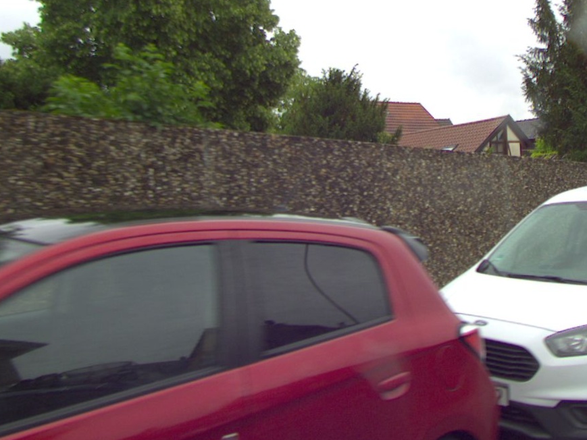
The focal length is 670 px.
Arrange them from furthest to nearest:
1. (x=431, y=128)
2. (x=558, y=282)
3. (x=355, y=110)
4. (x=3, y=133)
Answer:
(x=431, y=128), (x=355, y=110), (x=3, y=133), (x=558, y=282)

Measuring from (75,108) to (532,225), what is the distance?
410 cm

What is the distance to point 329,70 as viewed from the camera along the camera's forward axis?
1242 inches

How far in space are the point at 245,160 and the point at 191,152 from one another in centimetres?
64

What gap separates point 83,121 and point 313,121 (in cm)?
2550

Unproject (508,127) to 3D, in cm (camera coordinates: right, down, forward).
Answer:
(1149, -474, 3511)

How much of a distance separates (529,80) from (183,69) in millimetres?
9643

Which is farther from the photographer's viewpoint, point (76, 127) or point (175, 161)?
point (175, 161)

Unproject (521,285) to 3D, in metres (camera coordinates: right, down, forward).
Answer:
(1.50, 0.42, 4.35)

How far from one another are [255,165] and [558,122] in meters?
11.8

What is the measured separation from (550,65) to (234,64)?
8648 millimetres

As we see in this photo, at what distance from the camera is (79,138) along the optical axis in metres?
5.96

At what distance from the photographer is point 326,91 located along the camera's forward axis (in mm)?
31342

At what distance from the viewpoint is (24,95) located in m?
16.7

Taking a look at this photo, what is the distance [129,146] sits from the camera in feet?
20.4

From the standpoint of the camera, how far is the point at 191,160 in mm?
6584

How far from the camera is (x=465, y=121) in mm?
37737

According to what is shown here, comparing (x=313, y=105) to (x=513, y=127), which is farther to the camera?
(x=513, y=127)

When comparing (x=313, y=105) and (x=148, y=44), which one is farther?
(x=313, y=105)

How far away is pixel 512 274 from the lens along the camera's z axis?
466 cm

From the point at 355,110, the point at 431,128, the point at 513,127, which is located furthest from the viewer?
the point at 431,128

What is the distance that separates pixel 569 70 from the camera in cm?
1582

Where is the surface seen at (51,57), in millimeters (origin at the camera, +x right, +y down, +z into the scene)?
(-6366, -4154, 17992)
